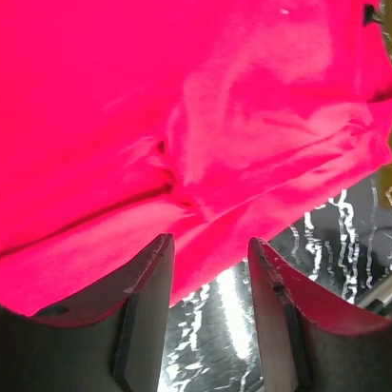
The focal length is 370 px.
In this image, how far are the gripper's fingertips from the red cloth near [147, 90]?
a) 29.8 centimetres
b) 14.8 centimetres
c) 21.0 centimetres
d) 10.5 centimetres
d)
